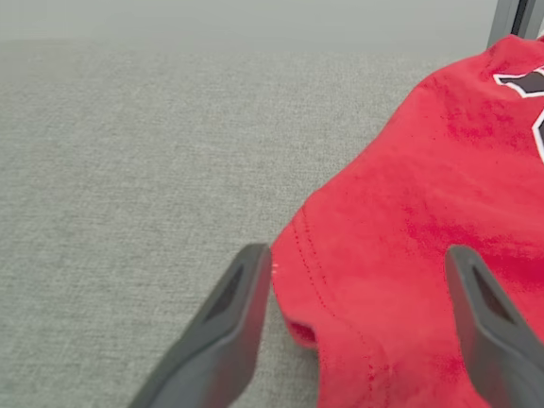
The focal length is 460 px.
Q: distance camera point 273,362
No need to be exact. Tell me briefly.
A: Close to 15 cm.
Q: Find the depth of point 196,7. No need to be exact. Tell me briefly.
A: That's 67 cm.
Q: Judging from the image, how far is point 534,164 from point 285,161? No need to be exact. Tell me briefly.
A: 12 cm
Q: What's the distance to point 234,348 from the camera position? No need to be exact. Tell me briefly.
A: It's roughly 8 cm from the lens.
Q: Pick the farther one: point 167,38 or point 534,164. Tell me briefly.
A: That would be point 167,38.
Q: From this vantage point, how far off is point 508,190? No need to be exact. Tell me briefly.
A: Depth: 20 cm.
